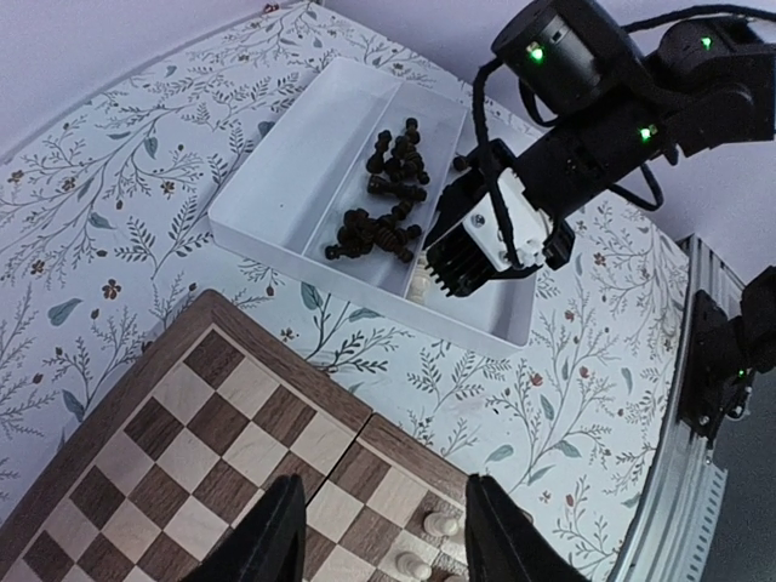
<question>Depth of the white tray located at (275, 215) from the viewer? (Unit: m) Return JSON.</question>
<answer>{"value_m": 0.340}</answer>
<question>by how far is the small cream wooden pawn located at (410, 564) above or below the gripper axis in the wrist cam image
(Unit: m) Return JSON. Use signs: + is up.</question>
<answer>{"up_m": -0.165}</answer>
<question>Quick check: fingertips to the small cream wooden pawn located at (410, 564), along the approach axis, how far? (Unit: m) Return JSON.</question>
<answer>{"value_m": 0.060}</answer>
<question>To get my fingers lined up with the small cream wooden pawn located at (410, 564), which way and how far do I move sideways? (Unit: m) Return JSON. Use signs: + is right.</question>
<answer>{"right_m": 0.016}</answer>
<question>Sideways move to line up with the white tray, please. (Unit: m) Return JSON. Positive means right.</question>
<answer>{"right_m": -0.093}</answer>
